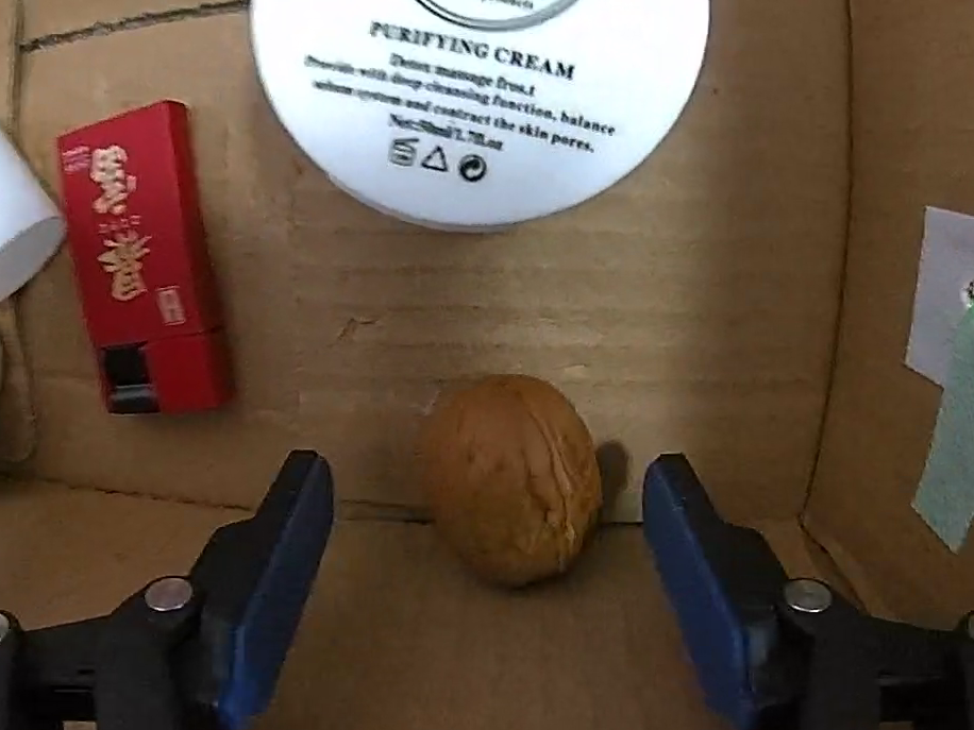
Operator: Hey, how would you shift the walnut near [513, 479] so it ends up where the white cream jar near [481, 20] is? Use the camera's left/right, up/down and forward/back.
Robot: Left: 0.006 meters; up: 0.071 meters; back: 0.028 meters
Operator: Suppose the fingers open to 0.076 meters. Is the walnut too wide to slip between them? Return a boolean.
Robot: False
